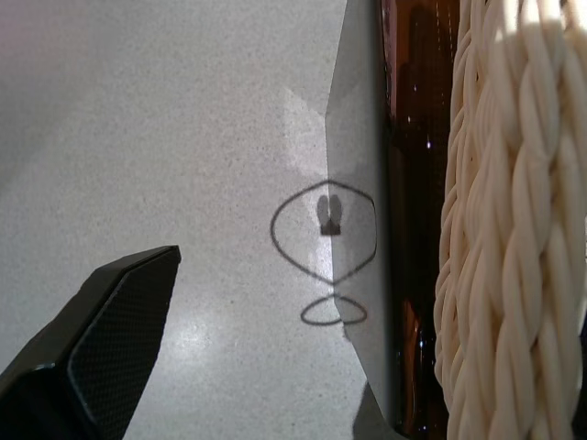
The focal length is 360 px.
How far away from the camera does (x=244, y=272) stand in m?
0.563

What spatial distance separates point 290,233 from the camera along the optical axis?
0.547 meters

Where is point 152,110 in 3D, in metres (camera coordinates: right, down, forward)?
(-0.228, -0.187, 0.591)

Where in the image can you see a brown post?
[416,220]

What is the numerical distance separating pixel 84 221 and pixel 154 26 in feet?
1.152

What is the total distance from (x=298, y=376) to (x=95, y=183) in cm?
46.7

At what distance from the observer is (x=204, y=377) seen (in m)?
0.577

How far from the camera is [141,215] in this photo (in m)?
0.599

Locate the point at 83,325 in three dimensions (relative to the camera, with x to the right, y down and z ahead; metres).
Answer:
(-0.040, 0.020, 0.069)

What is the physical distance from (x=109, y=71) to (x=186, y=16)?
16.5 cm

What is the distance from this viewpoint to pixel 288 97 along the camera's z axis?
0.544 m

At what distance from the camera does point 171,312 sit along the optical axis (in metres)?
0.592

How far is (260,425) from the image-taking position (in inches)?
21.80

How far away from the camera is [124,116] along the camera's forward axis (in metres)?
0.604

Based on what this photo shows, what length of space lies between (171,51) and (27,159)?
340mm
